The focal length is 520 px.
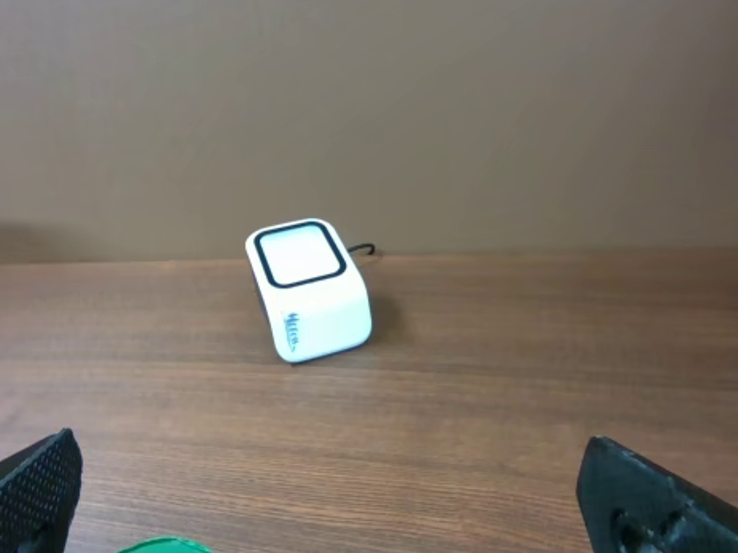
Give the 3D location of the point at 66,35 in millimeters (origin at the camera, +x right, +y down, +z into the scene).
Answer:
(-352, -280, 567)

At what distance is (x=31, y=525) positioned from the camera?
7.7 cm

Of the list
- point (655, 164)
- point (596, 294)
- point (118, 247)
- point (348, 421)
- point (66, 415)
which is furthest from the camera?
point (118, 247)

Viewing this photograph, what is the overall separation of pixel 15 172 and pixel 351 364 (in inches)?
22.01

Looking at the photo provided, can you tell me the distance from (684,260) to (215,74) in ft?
1.77

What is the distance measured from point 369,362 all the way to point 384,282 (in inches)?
5.79

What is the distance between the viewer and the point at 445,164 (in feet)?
1.90

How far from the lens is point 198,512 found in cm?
31.2

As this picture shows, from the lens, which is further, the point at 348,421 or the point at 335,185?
the point at 335,185

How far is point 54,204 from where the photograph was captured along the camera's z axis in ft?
2.22

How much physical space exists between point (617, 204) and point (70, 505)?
59.5 centimetres

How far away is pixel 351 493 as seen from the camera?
1.048 feet

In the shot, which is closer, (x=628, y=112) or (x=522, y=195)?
(x=628, y=112)

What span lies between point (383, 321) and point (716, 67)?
39.2cm

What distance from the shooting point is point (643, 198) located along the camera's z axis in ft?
1.87

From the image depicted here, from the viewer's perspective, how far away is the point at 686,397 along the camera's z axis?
0.37 metres

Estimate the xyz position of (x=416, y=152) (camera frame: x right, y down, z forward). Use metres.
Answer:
(0.052, -0.138, 0.577)

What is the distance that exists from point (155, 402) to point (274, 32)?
1.281 ft

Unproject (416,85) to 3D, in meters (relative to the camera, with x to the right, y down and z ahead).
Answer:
(0.049, -0.201, 0.544)

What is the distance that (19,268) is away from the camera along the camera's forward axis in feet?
2.33

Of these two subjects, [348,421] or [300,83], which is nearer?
[348,421]

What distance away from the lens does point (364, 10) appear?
20.37 inches

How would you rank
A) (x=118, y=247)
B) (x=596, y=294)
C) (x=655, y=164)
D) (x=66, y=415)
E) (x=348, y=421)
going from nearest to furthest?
(x=348, y=421) → (x=66, y=415) → (x=596, y=294) → (x=655, y=164) → (x=118, y=247)
